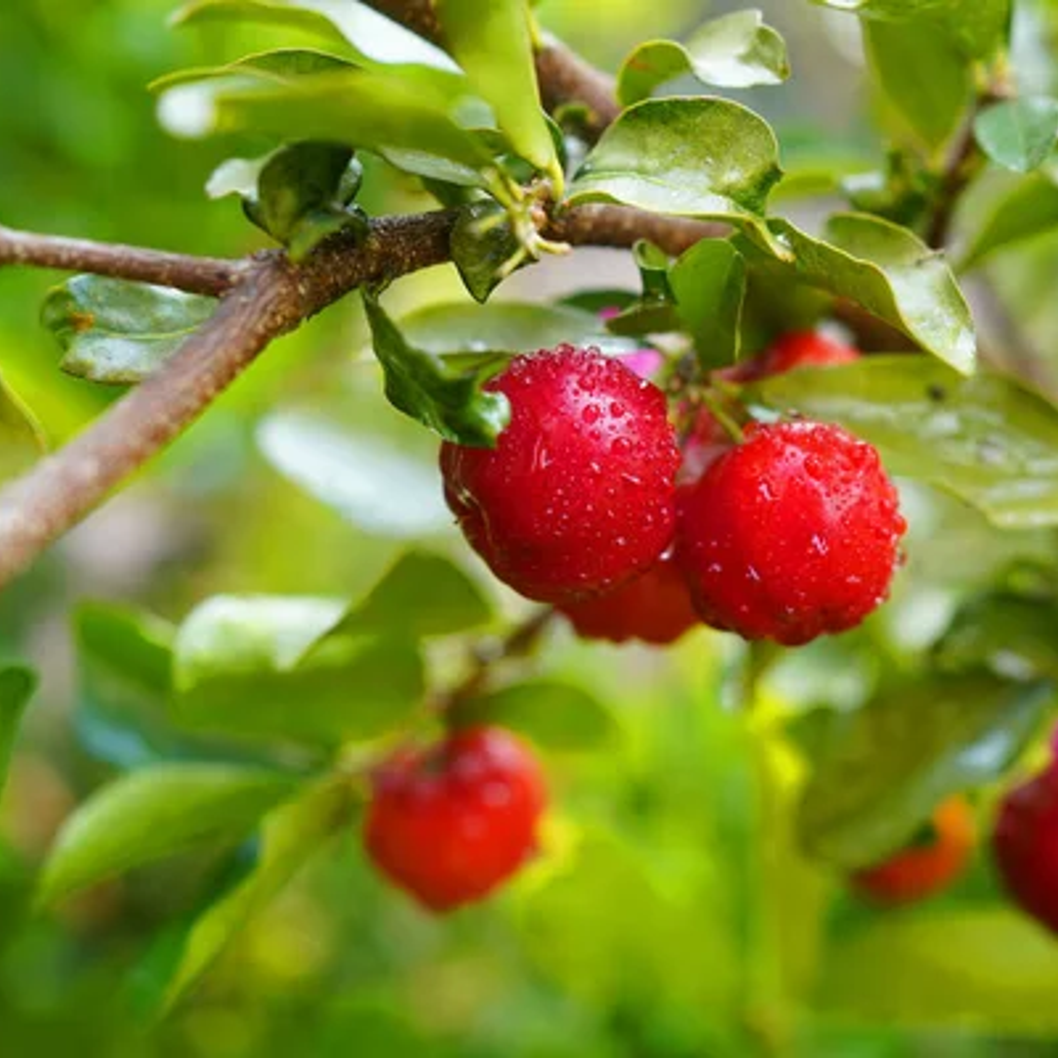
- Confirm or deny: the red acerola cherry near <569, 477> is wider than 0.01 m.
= yes
